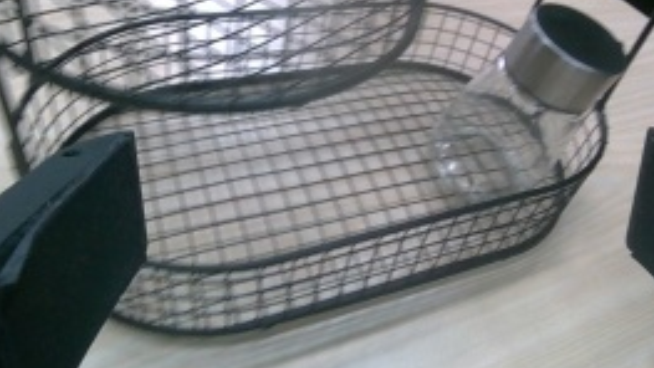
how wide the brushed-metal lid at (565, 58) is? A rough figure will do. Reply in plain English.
Probably around 5 cm.
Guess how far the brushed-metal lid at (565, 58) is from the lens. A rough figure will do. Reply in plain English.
The brushed-metal lid at (565, 58) sits about 24 cm away.
